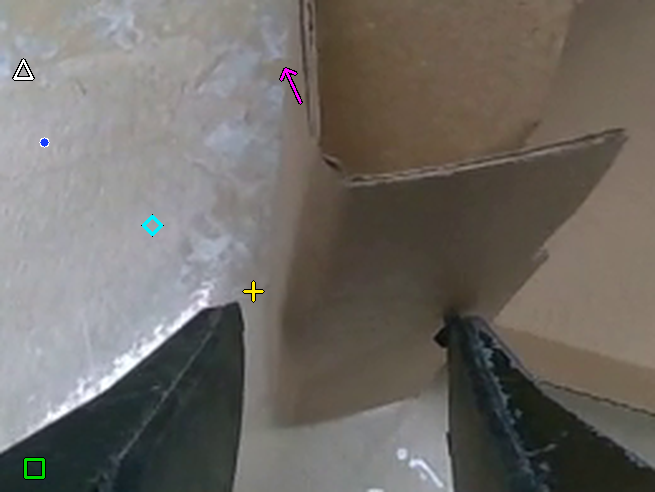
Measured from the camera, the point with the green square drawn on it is 0.09 m away.
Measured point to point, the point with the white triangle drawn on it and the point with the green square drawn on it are 0.15 m apart.
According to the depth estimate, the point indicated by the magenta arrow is 0.23 m from the camera.
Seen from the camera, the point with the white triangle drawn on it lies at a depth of 0.22 m.
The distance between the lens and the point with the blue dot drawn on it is 0.22 m.
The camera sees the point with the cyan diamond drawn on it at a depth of 0.22 m.
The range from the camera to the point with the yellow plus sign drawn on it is 0.22 m.
